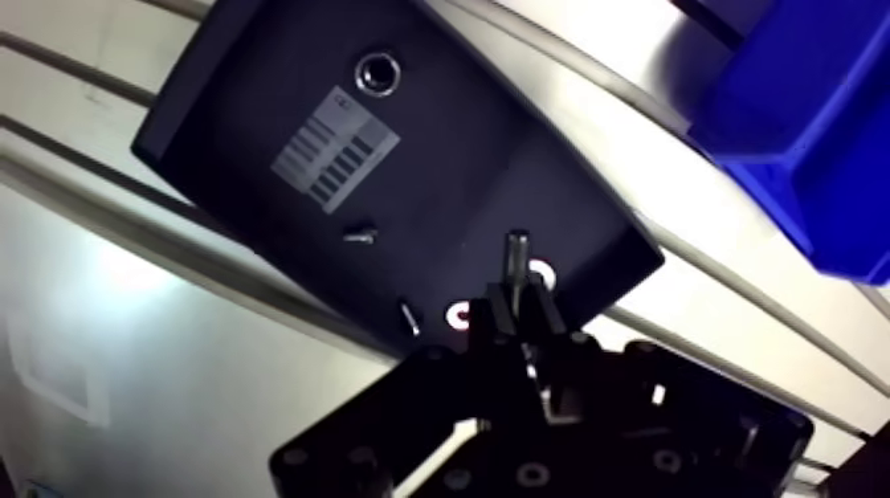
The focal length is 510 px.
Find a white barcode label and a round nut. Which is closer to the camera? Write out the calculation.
White barcode label: at (334, 150), depth ≈ 21.5 cm
Round nut: at (382, 72), depth ≈ 19.1 cm
Comparison: 19.1 < 21.5
Closer to the camera: round nut
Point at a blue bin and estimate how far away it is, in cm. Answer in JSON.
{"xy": [808, 118], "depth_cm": 12.8}
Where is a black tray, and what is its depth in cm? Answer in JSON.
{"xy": [464, 159], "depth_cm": 21.6}
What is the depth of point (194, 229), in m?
0.248
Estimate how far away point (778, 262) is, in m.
0.239
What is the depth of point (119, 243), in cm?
24.0
